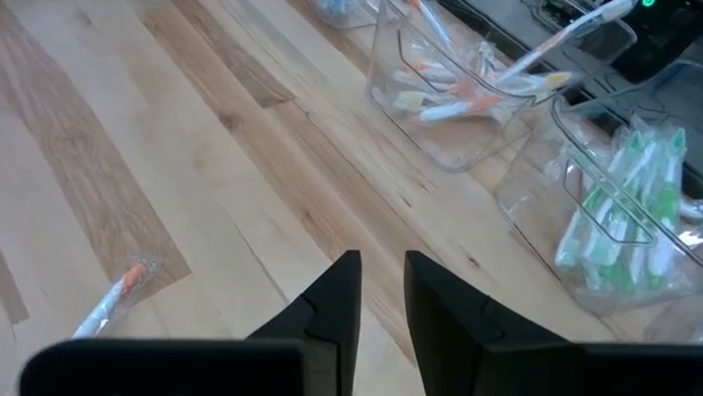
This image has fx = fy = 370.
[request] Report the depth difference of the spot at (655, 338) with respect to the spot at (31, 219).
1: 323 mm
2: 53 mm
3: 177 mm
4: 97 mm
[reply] 2
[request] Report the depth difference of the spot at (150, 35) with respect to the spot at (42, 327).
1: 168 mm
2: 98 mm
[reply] 1
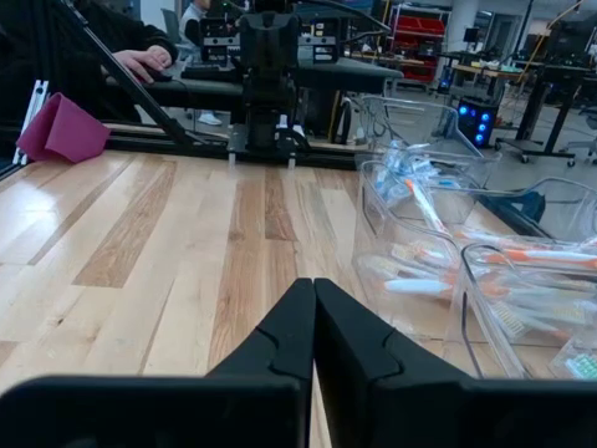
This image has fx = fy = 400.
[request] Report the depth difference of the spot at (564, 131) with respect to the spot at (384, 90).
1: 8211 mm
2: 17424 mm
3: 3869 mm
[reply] 3
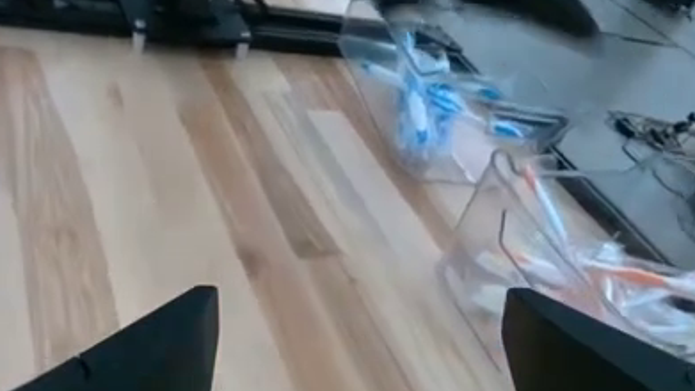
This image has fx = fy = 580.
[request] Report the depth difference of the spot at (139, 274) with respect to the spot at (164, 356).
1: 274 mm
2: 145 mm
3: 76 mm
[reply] 1
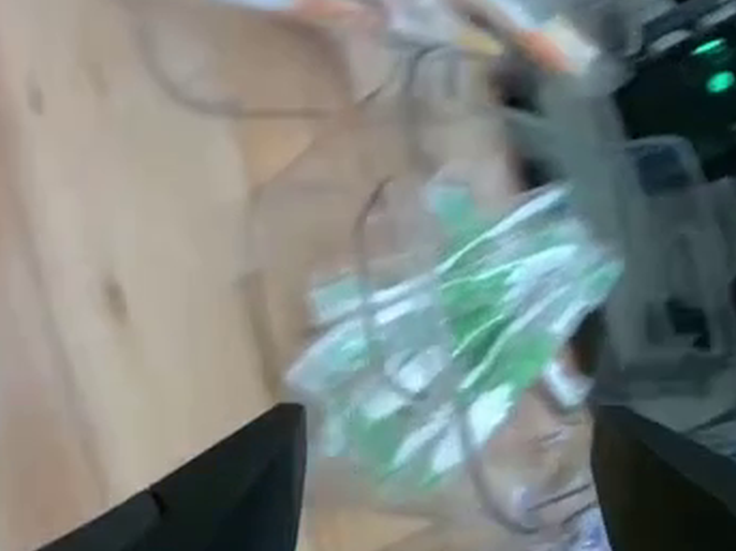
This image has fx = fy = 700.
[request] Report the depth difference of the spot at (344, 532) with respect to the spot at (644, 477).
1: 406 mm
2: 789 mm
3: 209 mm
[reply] 3
